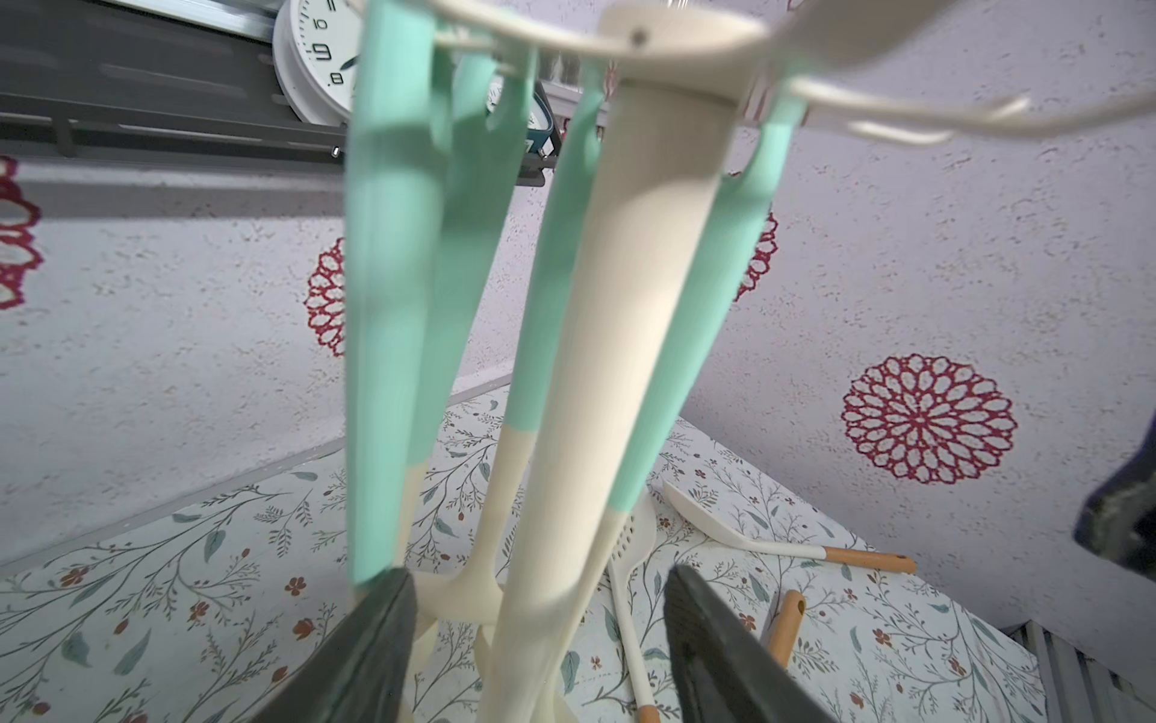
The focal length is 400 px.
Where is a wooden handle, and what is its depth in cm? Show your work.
Location: (897, 563)
Endpoints: (826, 554), (915, 565)
Apparent size = sqrt((915 - 826)^2 + (565 - 554)^2) = 90 px
Physical size: about 12.2 cm
Distance = focal length * physical size / apparent size = 400 * 12.2 / 90 = 54.2 cm
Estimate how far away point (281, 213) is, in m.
0.385
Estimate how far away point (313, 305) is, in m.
0.448
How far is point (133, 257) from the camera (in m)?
0.327
